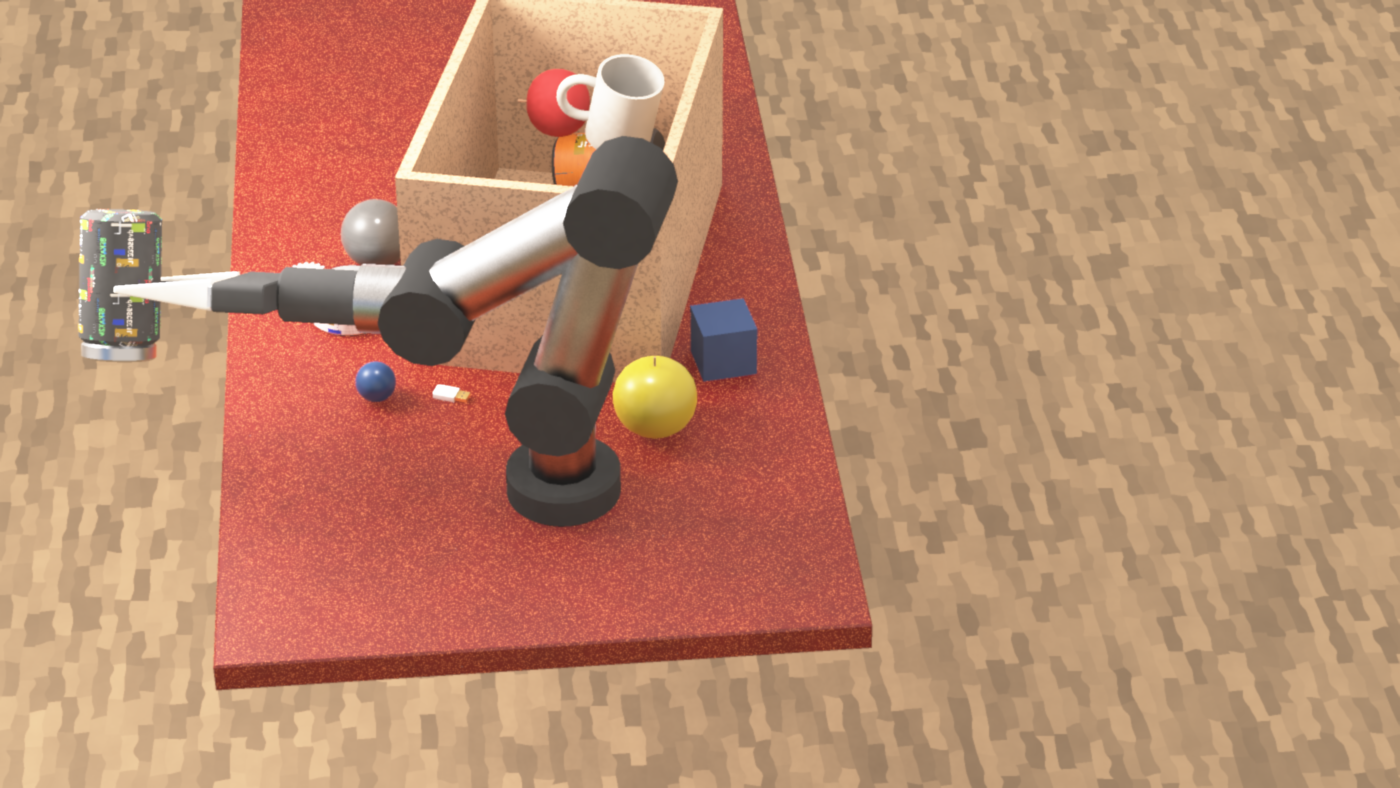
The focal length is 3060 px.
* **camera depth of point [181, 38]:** 5.21 metres
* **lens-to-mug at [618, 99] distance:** 3.11 metres
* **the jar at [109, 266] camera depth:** 2.85 metres
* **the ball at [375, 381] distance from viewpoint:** 3.01 metres
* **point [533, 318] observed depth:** 3.03 metres
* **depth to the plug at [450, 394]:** 3.03 metres
